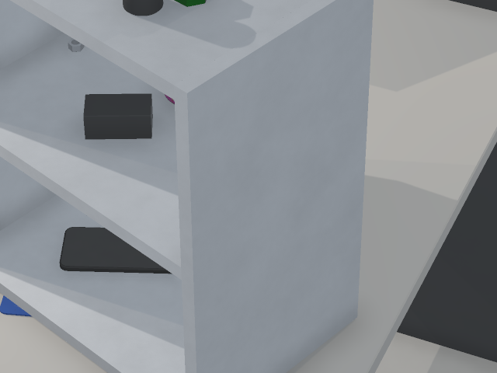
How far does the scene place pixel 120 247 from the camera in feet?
6.962

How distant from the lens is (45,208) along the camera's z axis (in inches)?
86.16

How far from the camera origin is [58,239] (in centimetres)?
214.5

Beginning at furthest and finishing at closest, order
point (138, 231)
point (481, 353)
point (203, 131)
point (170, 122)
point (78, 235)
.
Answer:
point (481, 353)
point (78, 235)
point (170, 122)
point (138, 231)
point (203, 131)

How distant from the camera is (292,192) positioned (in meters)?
1.829

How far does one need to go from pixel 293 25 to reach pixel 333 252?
1.147 feet

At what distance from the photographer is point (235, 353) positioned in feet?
6.221

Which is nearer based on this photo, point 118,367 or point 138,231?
point 138,231

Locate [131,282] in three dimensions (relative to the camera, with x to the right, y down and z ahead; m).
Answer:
(-0.138, 0.113, 2.088)

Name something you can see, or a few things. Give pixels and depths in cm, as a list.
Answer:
- box [118, 116]: 190.5 cm

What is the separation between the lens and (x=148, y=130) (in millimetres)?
1919

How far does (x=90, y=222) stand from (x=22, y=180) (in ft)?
0.321

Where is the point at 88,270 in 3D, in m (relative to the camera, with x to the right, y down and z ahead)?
(-0.190, 0.100, 2.100)

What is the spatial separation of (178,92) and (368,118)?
76.4cm

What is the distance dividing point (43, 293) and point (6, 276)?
0.054 meters

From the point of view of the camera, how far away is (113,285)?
208.4 centimetres

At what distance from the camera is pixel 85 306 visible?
2.058m
